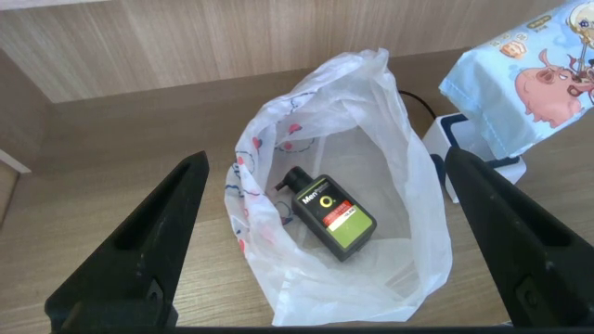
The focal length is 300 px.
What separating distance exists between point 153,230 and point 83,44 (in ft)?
1.55

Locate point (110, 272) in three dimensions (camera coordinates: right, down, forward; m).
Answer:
(-0.043, 0.023, 0.072)

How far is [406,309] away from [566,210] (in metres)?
0.31

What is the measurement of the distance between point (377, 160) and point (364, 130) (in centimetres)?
5.0

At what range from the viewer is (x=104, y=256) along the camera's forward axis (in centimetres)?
7.6

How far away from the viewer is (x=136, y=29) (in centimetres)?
42.4

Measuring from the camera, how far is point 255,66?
0.52 meters

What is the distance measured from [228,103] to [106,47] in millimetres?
185

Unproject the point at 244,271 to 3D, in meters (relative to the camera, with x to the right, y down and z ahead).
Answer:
(-0.063, 0.116, 0.371)

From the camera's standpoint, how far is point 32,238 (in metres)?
0.38

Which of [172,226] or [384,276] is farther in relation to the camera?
[384,276]

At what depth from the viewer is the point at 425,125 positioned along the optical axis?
0.49 metres

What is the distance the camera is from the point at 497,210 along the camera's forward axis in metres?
0.09

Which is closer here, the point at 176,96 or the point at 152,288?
the point at 152,288

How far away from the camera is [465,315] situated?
1.151 feet

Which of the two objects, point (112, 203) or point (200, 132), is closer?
point (112, 203)

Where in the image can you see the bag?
(407,213)

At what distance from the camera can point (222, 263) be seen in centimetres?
37.4
